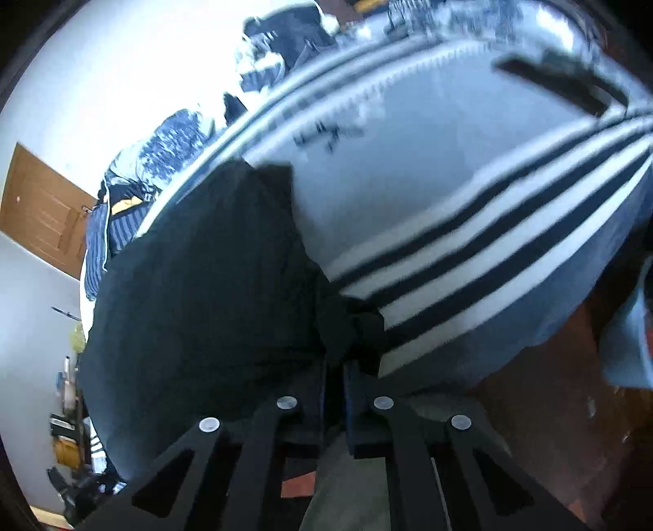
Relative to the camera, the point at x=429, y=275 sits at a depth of 0.178 meters.
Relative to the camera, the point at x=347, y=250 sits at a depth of 0.219 meters.
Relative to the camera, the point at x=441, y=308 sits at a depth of 0.166 meters.
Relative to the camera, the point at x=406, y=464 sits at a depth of 0.049 meters.
